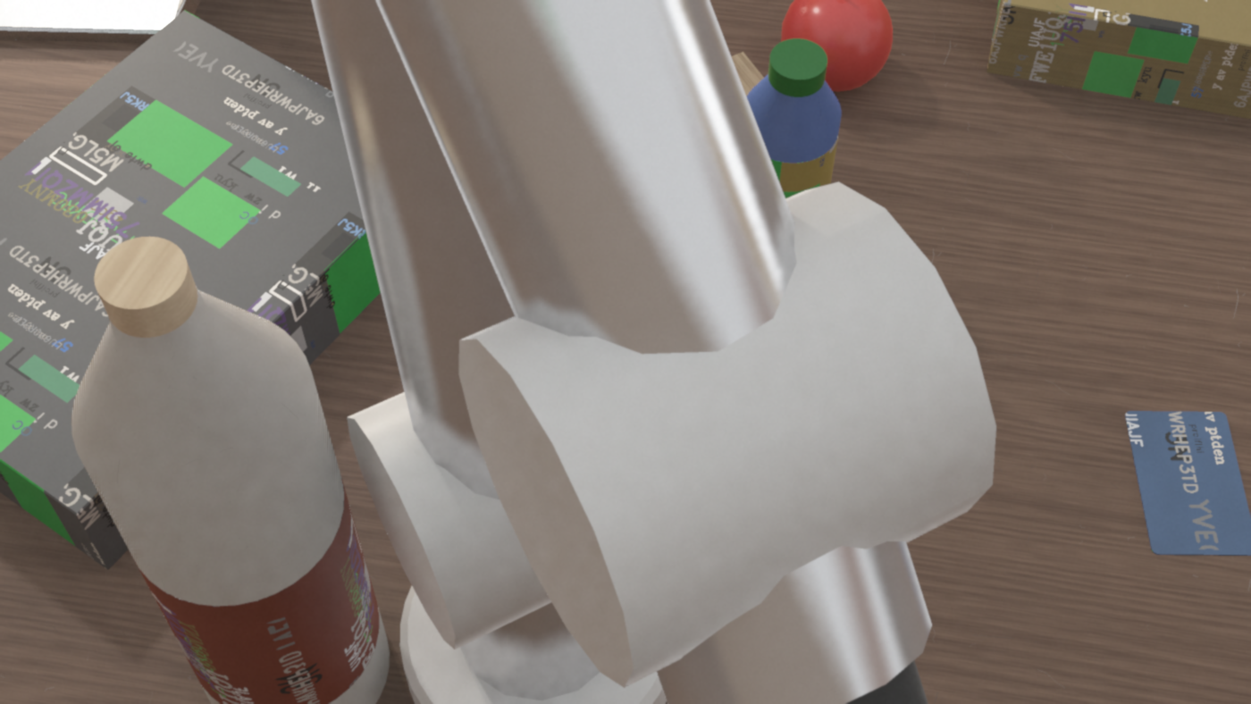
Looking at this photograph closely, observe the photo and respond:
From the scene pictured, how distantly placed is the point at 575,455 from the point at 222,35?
0.649 meters

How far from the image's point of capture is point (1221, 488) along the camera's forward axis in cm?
83.9

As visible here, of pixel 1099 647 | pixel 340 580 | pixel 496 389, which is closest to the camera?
pixel 496 389

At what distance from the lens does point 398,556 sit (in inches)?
26.43

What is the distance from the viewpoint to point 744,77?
94.5cm

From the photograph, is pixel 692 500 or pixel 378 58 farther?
pixel 378 58

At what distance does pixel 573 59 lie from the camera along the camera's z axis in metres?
0.370

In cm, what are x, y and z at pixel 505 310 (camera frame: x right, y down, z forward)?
(-3.8, -1.3, 51.0)

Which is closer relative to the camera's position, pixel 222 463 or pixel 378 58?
pixel 378 58

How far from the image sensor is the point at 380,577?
81.0cm

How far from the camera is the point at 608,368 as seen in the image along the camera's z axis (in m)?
0.388

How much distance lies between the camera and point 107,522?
2.592 ft

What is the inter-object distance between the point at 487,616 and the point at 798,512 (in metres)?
0.242

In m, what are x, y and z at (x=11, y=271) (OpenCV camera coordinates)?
(-0.322, -0.042, 0.848)

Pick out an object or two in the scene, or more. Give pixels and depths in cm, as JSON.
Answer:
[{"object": "card", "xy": [1189, 483], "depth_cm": 84.0}]

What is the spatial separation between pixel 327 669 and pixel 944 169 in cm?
48.1

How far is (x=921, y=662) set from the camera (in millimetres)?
784

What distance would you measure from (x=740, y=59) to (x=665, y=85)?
0.589 m
